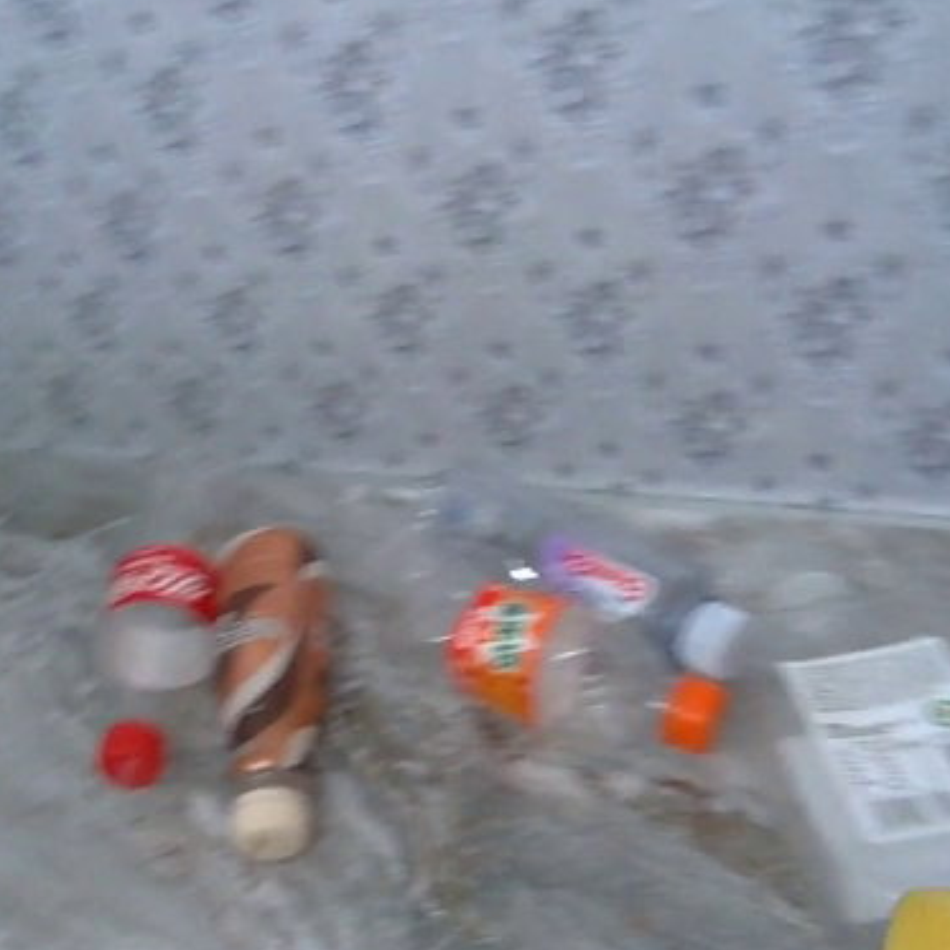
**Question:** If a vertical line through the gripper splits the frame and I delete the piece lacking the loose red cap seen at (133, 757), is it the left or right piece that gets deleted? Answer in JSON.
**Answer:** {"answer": "right"}

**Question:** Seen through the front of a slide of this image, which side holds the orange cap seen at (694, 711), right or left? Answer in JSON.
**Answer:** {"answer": "right"}

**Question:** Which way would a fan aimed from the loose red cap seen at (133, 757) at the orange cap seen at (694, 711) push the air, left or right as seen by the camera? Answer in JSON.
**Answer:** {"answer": "right"}

